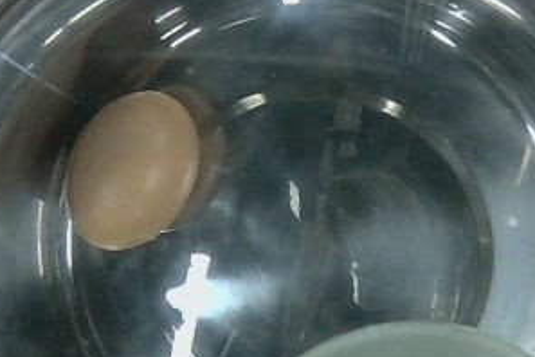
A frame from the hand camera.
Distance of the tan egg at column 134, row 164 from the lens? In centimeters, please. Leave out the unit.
28.2
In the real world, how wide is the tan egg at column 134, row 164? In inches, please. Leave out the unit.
1.7
